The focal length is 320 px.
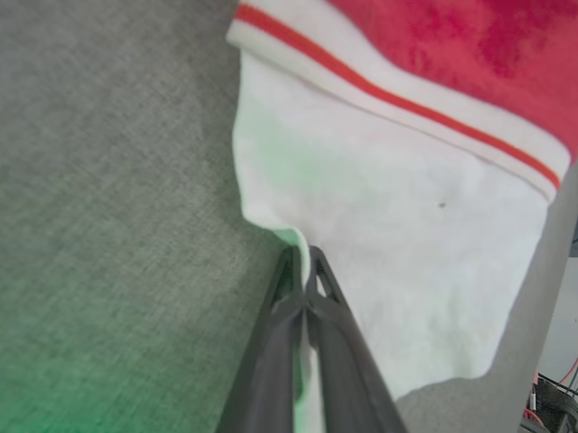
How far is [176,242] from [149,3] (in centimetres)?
5.6

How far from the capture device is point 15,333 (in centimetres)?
6.6

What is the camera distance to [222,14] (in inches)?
3.23

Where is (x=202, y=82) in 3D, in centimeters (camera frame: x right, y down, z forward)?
(-2.2, -3.4, 8.0)

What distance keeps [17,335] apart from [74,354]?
0.038ft

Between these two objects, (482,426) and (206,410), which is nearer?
(206,410)

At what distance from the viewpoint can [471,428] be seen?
0.513 ft

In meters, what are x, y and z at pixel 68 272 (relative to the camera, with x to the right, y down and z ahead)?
(-0.047, 0.012, 0.069)

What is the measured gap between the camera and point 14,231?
0.07 metres

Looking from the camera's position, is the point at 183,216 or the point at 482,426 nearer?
the point at 183,216

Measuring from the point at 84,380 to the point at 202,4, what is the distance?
0.09 meters

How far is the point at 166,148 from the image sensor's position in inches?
3.03

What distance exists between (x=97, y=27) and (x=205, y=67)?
0.94 inches

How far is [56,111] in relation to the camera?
0.07 metres

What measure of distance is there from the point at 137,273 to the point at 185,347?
0.02m

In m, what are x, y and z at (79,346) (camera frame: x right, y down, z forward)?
(-0.046, 0.029, 0.072)

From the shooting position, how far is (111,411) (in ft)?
0.25

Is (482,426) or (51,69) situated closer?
(51,69)

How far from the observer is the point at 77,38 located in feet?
0.22

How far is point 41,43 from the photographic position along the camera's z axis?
65mm

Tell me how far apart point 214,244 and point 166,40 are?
0.05 m
